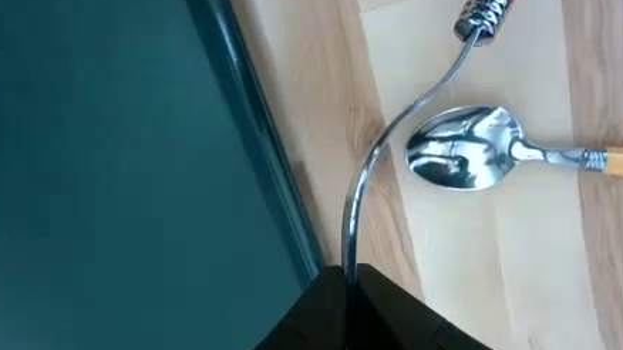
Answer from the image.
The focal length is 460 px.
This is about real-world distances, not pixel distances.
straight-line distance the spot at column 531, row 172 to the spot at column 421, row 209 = 5.6 centimetres.
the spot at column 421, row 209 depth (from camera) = 23.7 centimetres.
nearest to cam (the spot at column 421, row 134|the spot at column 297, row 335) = The spot at column 297, row 335.
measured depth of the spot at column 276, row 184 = 22.9 centimetres.
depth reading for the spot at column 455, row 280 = 24.8 centimetres.
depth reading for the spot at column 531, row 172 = 23.0 centimetres.
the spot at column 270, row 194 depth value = 23.6 centimetres.
